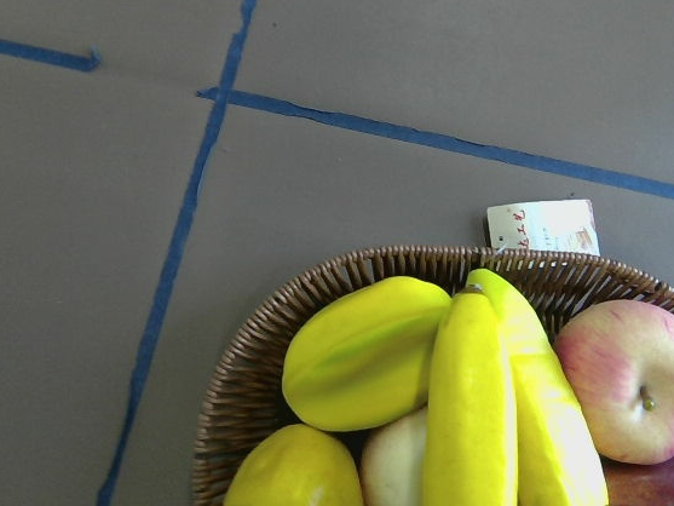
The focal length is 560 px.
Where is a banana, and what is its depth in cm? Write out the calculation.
Position in the image: (470, 463)
Endpoints: (428, 398), (513, 398)
Size in pixels = 513 − 428 = 85 px
True size ≈ 3.7 cm
Distance from the camera = focal length × true size ÷ size in pixels = 560 × 3.7 ÷ 85 = 24.4 cm
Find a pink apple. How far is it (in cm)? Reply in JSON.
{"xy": [639, 369], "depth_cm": 27.5}
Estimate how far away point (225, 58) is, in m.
0.381
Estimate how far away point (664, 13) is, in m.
0.398
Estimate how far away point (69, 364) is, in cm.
34.5
